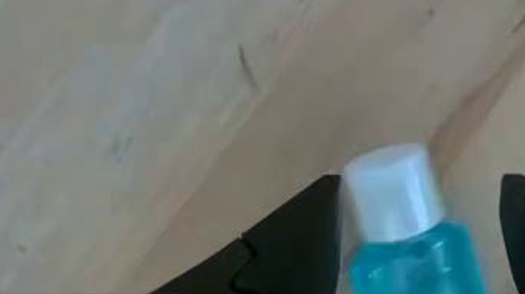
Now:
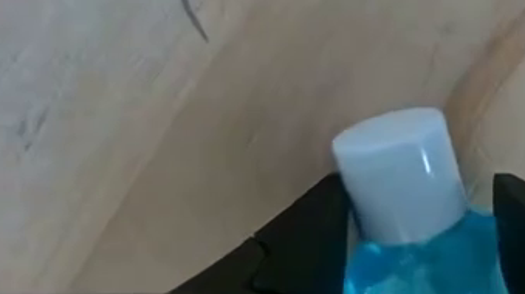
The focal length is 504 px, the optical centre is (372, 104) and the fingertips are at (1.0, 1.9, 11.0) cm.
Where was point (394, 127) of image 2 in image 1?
[391, 156]
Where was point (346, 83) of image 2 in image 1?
[357, 125]
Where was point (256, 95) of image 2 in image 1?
[290, 131]
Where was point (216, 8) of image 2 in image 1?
[266, 68]
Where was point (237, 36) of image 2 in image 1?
[280, 87]
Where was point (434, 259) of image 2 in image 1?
[420, 255]
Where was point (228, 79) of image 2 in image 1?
[270, 119]
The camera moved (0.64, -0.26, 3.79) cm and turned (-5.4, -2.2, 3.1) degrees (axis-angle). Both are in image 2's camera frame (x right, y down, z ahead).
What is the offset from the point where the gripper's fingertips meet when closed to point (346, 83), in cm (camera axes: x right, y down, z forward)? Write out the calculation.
In image 1: (357, 125)
Lens distortion: small
Corrected for the turn = (357, 125) rotated by (5.4, 2.2, -3.1) degrees = (376, 78)
Shift in x = 376 - 346 = 30 px
Pixels from centre = 376 - 372 = 4 px
Depth = (focal length * move right - pixels from centre * move ahead) / shift = (504 * 0.64 - 4 * 3.79) / 30 = (322.56 - 15.16) / 30 = 307.4 / 30 = 10.2 cm
Right of the camera = (x - centre x) * depth / focal length = (346 - 372) * 10.2 / 504 = -0.5 cm
Down from the camera = (y - centre y) * depth / focal length = (83 - 104) * 10.2 / 504 = -0.4 cm
Offset = (right, down, depth) - fingertips = (-0.5, -0.4, 10.2) - (1.0, 1.9, 11.0) = (-1.5, -2.3, -0.8) cm
Is that point where the fingertips would close? no
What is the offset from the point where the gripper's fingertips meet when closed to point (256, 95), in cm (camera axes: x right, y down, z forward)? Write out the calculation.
In image 1: (290, 131)
Lens distortion: small
Corrected for the turn = (290, 131) rotated by (5.4, 2.2, -3.1) degrees = (310, 87)
Shift in x = 310 - 256 = 54 px
Pixels from centre = 310 - 372 = -62 px
Depth = (focal length * move right - pixels from centre * move ahead) / shift = (504 * 0.64 - (-62) * 3.79) / 54 = (322.56 - (-234.98)) / 54 = 557.54 / 54 = 10.3 cm
Right of the camera = (x - centre x) * depth / focal length = (256 - 372) * 10.3 / 504 = -2.4 cm
Down from the camera = (y - centre y) * depth / focal length = (95 - 104) * 10.3 / 504 = -0.2 cm
Offset = (right, down, depth) - fingertips = (-2.4, -0.2, 10.3) - (1.0, 1.9, 11.0) = (-3.4, -2.1, -0.7) cm
Is that point where the fingertips would close? no
